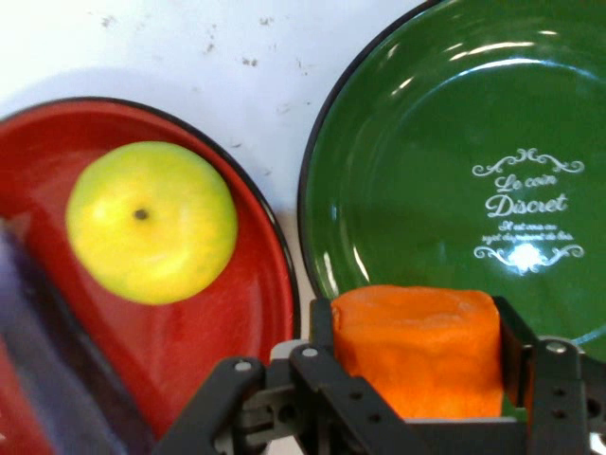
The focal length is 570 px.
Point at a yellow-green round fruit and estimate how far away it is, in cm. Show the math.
Location: (152, 221)
Opposite edges: (106, 154), (198, 292)
Size in the image = √((198 - 106)² + (292 - 154)²) = 166 px
True size ≈ 8.0 cm
Depth = focal length · true size / size in the image = 570 · 8.0 / 166 = 27.5 cm
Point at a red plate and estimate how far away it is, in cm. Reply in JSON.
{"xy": [237, 314], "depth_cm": 33.1}
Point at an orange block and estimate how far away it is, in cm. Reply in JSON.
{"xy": [416, 349], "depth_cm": 15.5}
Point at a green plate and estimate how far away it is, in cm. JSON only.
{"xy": [445, 113], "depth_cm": 31.0}
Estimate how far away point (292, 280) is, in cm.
29.6
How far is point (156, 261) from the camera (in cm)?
27.0
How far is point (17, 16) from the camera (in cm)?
36.4
